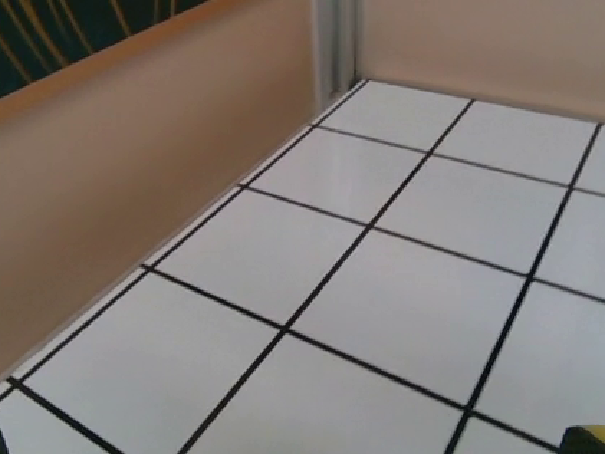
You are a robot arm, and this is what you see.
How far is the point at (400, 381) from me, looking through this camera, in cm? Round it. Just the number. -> 27
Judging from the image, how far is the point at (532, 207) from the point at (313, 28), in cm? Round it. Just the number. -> 27
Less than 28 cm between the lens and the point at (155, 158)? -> No
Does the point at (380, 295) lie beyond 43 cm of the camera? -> No
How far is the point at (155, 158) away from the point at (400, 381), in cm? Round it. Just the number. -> 23
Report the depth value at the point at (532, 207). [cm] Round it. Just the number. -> 38
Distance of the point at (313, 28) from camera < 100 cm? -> Yes
